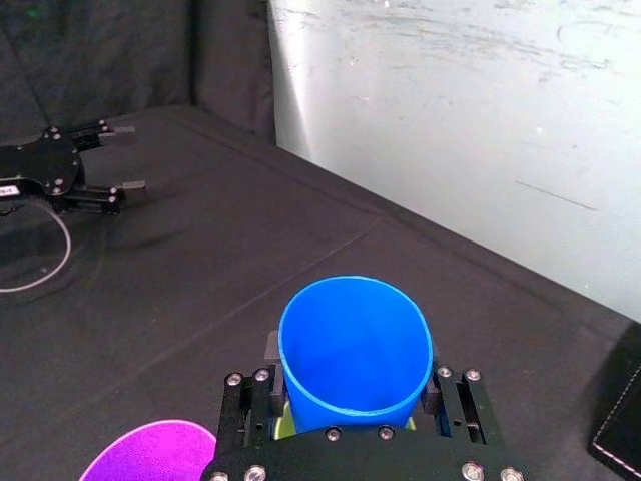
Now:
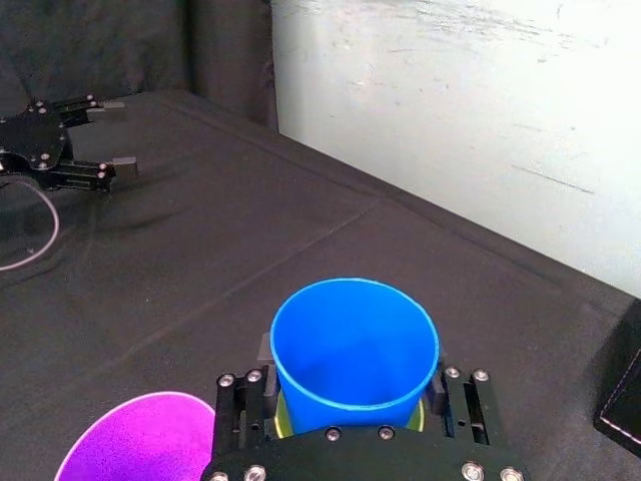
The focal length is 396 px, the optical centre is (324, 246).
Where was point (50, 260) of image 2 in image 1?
[61, 278]
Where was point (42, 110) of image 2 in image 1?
[57, 136]
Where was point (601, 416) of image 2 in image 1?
[594, 442]
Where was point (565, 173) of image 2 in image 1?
[567, 190]
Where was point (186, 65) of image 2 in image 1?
[194, 81]
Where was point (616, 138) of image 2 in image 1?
[617, 157]
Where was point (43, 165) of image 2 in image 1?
[57, 191]
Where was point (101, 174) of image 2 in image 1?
[112, 199]
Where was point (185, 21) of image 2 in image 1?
[194, 38]
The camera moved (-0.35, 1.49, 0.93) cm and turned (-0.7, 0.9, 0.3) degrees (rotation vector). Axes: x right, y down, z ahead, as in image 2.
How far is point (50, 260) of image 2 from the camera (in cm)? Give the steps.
In image 1: (61, 278)
Lens distortion: small
Without the rotation = (61, 278) rotated by (0.7, -0.9, -0.3) degrees = (52, 275)
Parallax in y = 275 - 260 = 15 px
Pixels from centre = 275 - 246 = 29 px
Depth = (focal length * move down - pixels from centre * move ahead) / parallax = (396 * 1.49 - 29 * 0.93) / 15 = (590.04 - 26.97) / 15 = 563.07 / 15 = 37.5 cm
